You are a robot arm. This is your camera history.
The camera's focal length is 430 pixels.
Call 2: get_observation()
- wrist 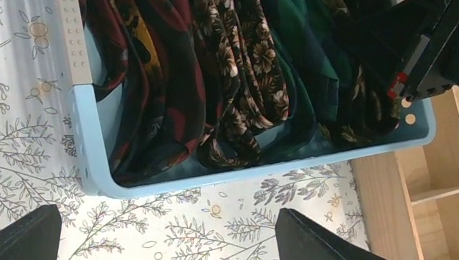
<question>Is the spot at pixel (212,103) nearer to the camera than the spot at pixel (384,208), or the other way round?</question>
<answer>the spot at pixel (212,103)</answer>
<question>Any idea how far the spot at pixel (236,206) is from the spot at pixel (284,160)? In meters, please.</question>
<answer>about 0.055 m</answer>
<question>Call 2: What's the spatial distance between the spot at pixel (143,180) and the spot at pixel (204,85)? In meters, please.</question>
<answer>about 0.089 m</answer>
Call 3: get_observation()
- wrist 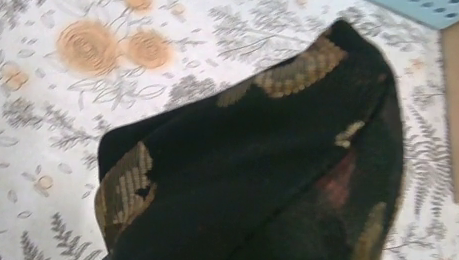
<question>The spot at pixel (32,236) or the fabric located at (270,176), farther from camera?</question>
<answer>the spot at pixel (32,236)</answer>
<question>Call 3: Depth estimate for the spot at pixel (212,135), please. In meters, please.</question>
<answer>about 0.078 m</answer>
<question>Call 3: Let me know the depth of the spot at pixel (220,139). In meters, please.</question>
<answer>about 0.076 m</answer>
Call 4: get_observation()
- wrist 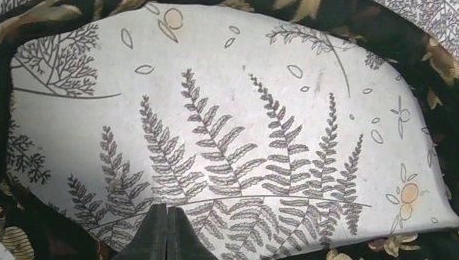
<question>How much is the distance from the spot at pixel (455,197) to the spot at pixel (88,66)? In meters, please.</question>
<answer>about 0.212 m</answer>
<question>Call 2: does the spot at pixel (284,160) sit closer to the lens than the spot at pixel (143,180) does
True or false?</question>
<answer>false</answer>
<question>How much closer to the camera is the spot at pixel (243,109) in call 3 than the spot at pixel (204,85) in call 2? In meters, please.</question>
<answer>0.230 m</answer>
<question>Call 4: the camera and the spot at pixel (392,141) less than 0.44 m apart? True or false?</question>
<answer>true</answer>
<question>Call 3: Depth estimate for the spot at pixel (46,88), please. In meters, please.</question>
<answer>about 0.253 m</answer>
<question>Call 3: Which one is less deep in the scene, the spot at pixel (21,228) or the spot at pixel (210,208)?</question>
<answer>the spot at pixel (210,208)</answer>
